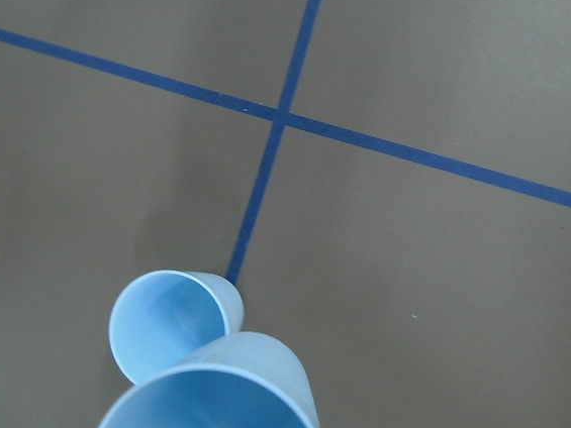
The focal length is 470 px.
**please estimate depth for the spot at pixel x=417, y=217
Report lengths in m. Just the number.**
0.346

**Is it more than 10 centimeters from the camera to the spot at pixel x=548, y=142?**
Yep.

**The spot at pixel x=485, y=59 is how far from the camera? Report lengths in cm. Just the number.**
34.1

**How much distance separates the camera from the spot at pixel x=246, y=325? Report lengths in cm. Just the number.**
36.2

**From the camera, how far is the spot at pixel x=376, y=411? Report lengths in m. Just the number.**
0.347

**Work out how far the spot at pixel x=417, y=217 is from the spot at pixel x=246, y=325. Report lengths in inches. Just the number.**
6.1

